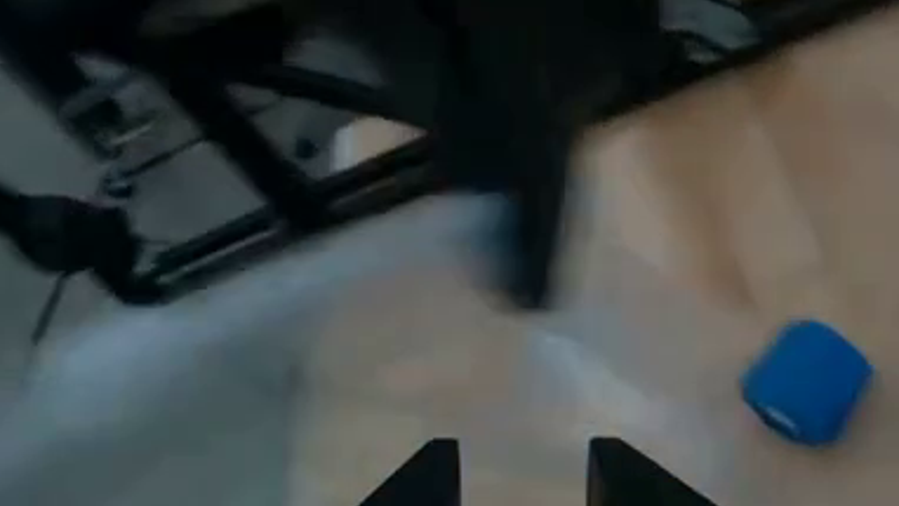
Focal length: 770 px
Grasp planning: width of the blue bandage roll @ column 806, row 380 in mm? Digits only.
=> 54
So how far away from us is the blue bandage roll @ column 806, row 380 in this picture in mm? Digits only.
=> 414
